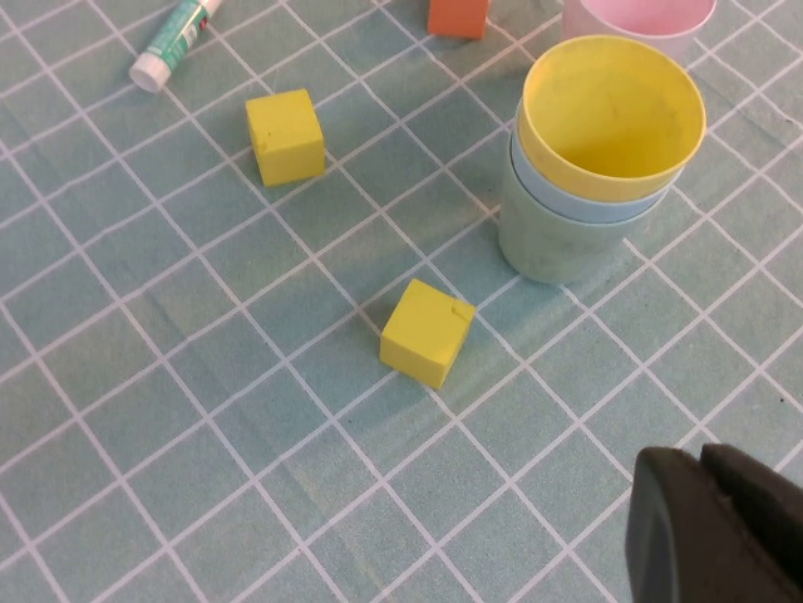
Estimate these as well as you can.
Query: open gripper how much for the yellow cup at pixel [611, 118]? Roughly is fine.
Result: 3 inches.
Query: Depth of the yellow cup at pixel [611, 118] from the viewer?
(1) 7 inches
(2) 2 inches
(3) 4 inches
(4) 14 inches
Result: (4)
